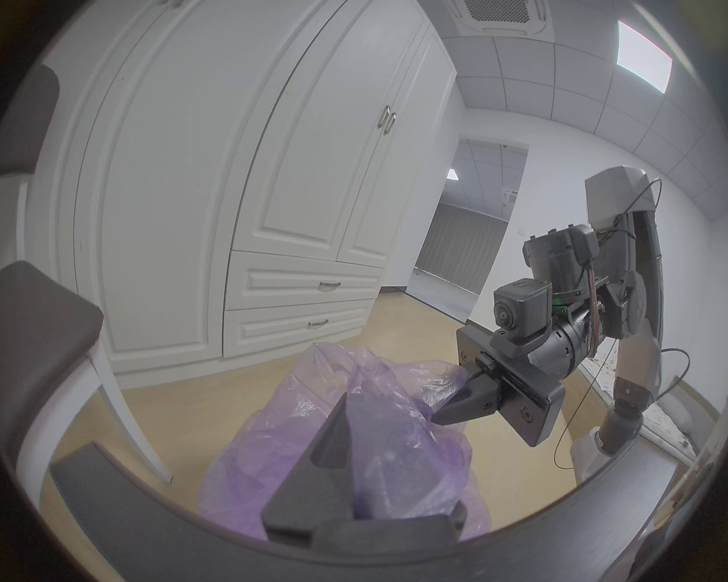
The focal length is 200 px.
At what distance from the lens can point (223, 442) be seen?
1.205 ft

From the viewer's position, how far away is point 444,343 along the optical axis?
4.881 feet

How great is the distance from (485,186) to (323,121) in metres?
4.728

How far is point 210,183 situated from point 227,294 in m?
0.298

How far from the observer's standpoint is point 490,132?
1.800 meters

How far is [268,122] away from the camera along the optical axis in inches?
14.22

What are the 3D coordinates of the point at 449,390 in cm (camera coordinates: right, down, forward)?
(5.7, 6.6, 11.7)

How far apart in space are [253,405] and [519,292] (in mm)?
710

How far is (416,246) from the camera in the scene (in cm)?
249.1

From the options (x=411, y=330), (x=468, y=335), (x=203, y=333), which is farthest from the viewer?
(x=411, y=330)

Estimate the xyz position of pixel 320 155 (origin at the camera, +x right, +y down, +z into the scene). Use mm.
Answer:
(-133, -409, 510)

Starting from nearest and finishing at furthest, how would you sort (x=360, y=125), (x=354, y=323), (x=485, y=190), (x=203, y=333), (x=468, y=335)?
(x=468, y=335)
(x=203, y=333)
(x=360, y=125)
(x=354, y=323)
(x=485, y=190)

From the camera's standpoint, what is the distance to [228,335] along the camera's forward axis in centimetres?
53.8

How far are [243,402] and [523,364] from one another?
2.322 ft

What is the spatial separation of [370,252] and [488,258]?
507.9 cm

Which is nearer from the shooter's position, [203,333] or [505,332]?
[505,332]

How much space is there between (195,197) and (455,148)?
2980 millimetres

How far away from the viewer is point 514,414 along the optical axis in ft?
0.324

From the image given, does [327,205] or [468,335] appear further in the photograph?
[327,205]

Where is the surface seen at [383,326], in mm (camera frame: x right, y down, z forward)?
(141, 255, 1447)

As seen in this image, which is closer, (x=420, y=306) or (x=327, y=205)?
(x=327, y=205)

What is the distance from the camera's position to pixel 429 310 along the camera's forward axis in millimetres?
2303

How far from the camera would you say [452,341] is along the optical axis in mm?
1602
